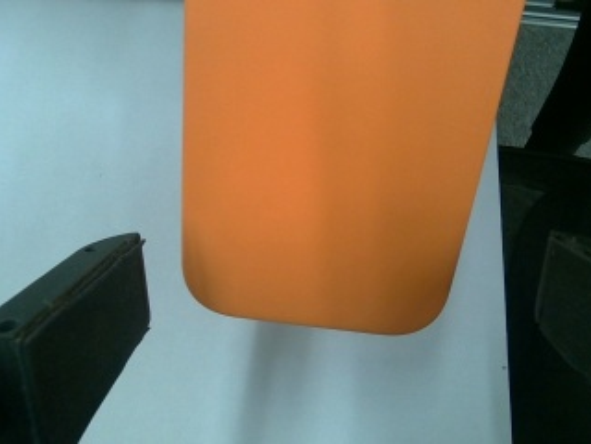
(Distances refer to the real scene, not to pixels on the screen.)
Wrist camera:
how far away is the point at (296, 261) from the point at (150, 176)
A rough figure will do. 5in
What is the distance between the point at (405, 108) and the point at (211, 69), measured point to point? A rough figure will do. 2in
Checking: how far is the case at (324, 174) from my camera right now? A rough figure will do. 4in
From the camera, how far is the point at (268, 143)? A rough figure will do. 4in
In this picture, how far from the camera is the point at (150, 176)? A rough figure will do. 8in
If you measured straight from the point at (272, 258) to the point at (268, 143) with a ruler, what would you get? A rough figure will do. 1in
